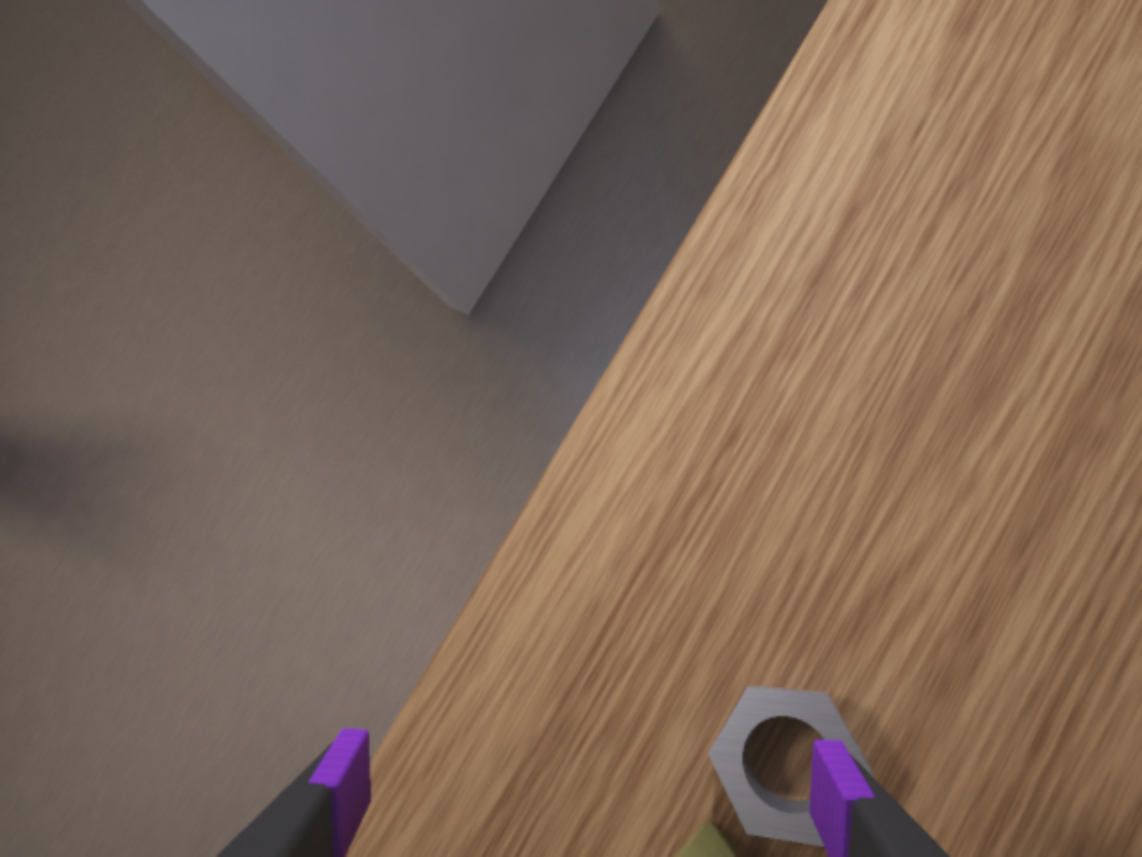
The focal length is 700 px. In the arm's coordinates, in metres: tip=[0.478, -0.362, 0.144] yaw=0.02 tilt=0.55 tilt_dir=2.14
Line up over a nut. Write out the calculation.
Nut: at (739, 768)
Spot straight below the gripper: (679, 729)
Gap right in the picture ~ 0.021 m
Gap up in the picture ~ -0.007 m
Picture right, in the arm's axes = (cos(yaw), sin(yaw)) = (cos(0.02), sin(0.02)) = (1.000, 0.020)
Picture up, in the arm's axes = (-sin(yaw), cos(yaw)) = (-0.020, 1.000)
Move = gap right * picture right + gap up * picture up = 0.021 * (1.000, 0.020) + (-0.007) * (-0.020, 1.000) = (0.021, -0.007) m
New position = tip + move = (0.478, -0.362) + (0.021, -0.007) = (0.499, -0.369) m
Distance to move = sqrt(0.021**2 + (-0.007)**2) = 0.022 m
Lined up before the move (within 0.02 m)? 0.022 >= 0.02, so no
